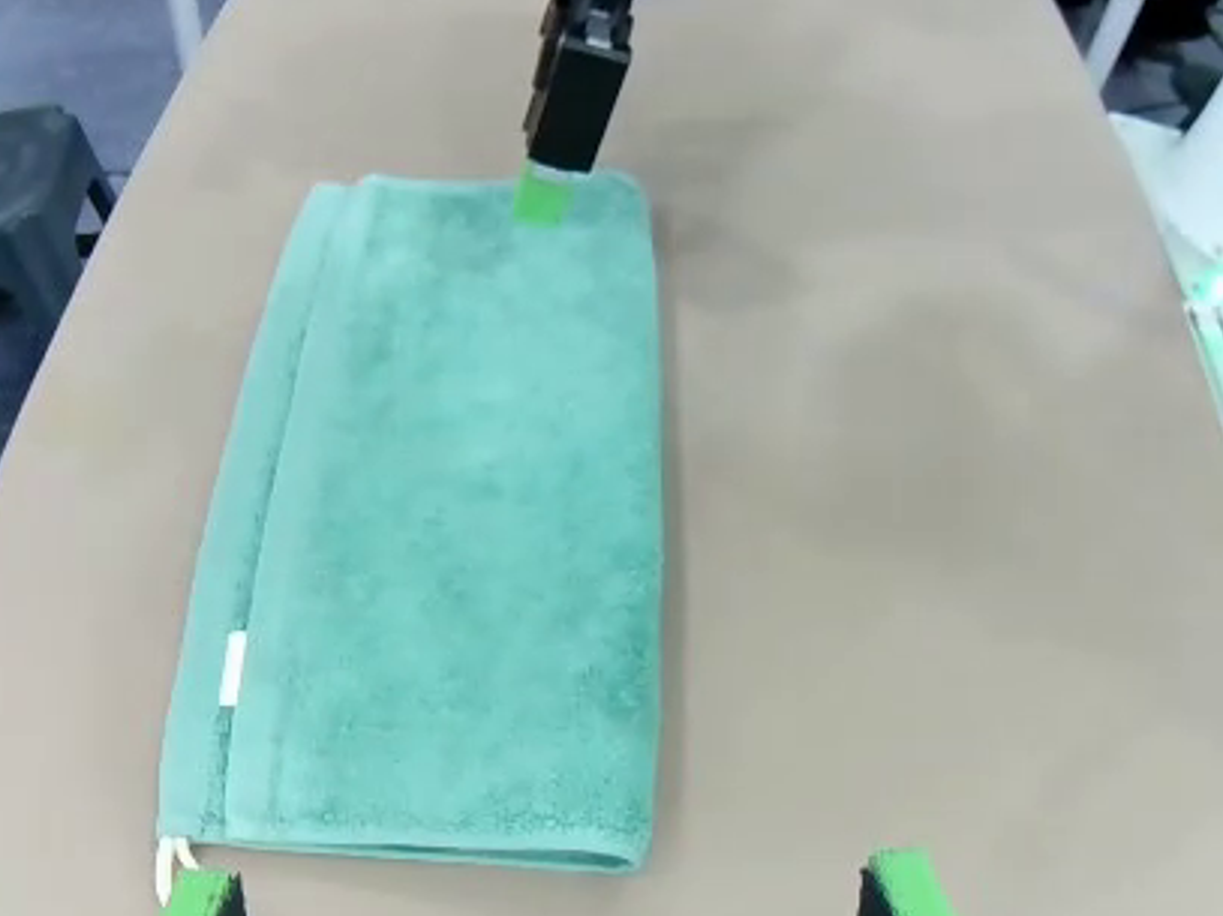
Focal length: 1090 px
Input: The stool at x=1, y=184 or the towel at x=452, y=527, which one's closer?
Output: The towel
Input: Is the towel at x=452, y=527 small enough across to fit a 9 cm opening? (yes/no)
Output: No
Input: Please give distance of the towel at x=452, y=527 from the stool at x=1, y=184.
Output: 112 cm
